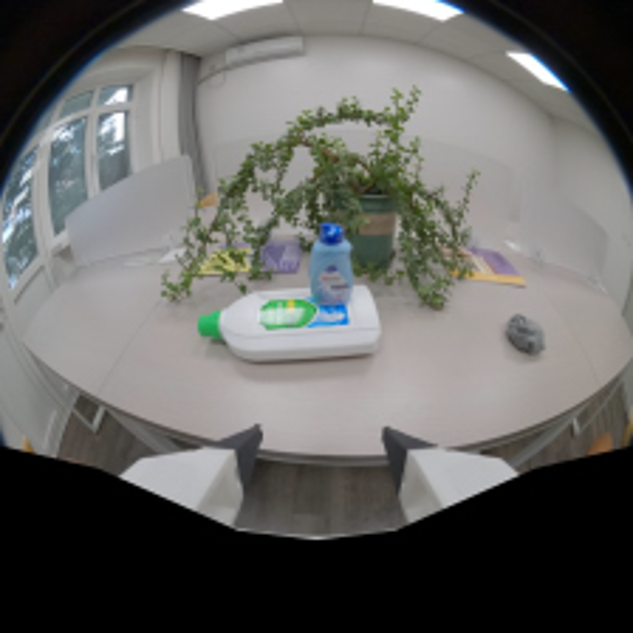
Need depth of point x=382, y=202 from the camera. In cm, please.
40.7
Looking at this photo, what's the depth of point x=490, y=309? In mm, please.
410
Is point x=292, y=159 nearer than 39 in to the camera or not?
Yes.
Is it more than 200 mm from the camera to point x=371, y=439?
Yes.
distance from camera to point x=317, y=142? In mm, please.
409
